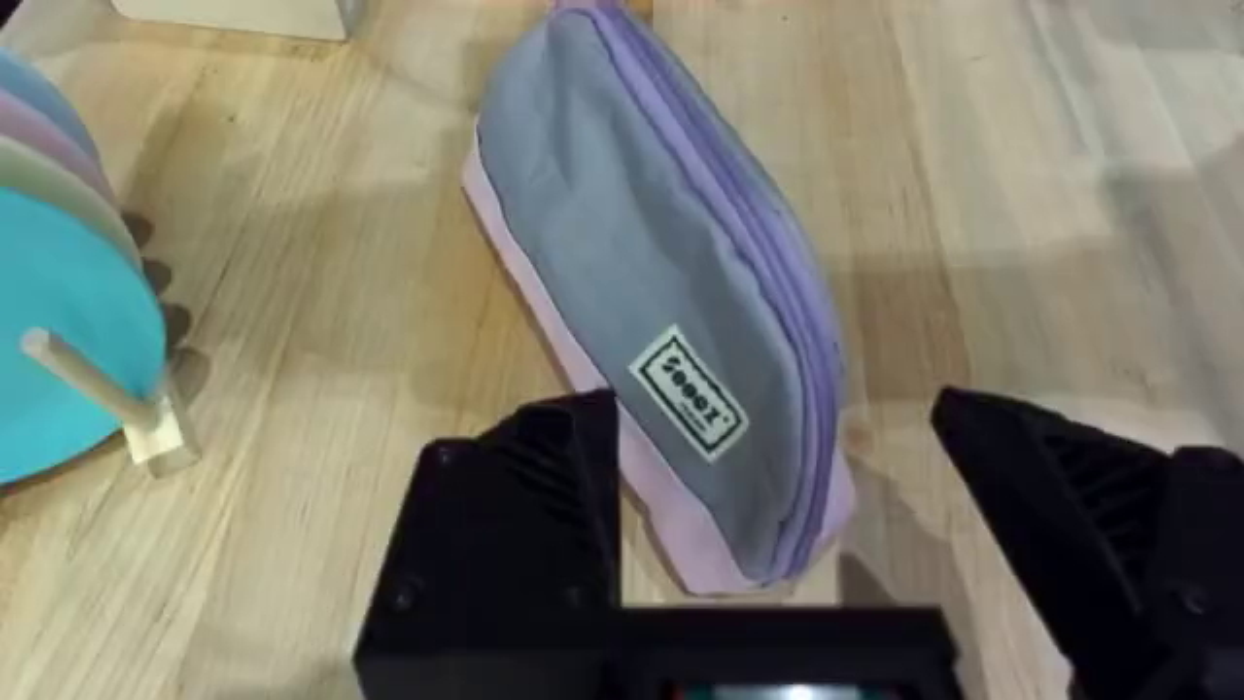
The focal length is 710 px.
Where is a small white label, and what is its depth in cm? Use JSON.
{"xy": [671, 372], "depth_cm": 21.7}
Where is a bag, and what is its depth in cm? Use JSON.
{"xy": [636, 216], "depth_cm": 21.8}
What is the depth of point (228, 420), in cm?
25.5
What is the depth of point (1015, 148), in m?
0.36
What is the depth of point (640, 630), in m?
0.11
